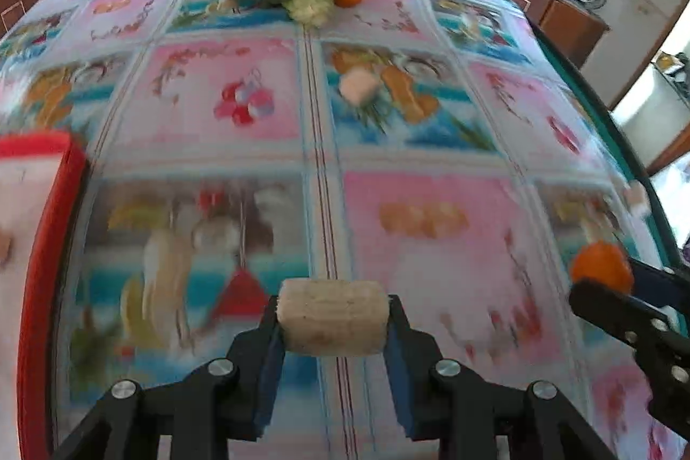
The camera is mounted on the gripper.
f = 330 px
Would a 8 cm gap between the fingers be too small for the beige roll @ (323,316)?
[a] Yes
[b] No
b

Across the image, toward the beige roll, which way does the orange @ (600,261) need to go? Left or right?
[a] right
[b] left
b

